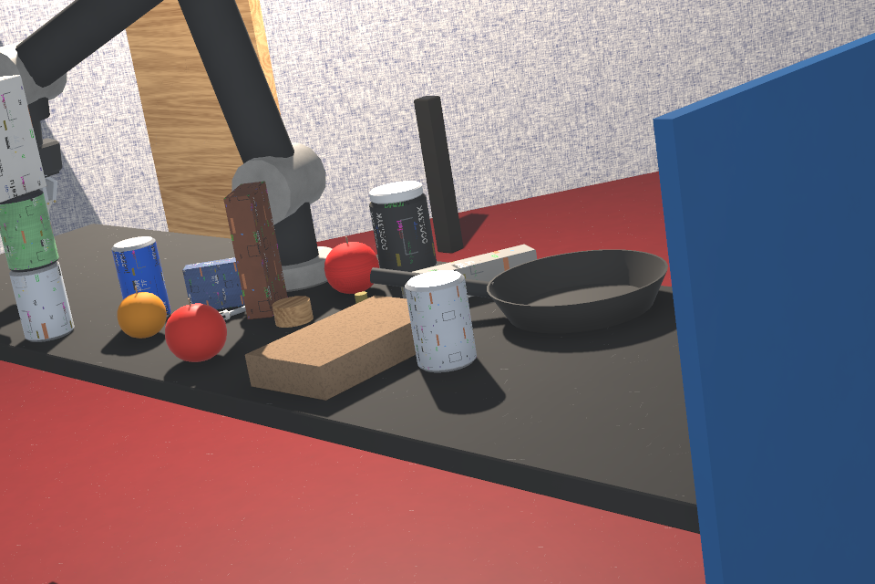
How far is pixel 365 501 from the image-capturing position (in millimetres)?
3057

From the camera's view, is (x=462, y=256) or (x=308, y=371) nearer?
(x=308, y=371)

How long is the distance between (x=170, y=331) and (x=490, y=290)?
429 mm

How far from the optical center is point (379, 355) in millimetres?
1815

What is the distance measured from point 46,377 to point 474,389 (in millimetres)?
2783

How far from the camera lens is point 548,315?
1837 millimetres

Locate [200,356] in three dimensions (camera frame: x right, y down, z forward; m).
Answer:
(-0.316, 0.086, 1.949)

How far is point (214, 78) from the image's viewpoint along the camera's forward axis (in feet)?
7.231

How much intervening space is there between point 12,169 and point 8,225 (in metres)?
0.083

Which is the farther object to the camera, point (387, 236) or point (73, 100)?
point (73, 100)

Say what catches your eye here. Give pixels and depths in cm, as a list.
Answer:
- cylinder [293, 311]: 205.8 cm
- can [42, 303]: 217.0 cm

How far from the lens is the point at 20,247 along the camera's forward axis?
2143 millimetres

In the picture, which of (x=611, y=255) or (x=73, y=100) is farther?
(x=73, y=100)

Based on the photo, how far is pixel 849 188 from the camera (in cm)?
142.3

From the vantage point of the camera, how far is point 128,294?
2.177 metres

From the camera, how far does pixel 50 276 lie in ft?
7.120

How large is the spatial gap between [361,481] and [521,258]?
1.205 meters

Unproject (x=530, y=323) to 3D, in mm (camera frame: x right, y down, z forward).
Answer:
(118, 40, 1867)
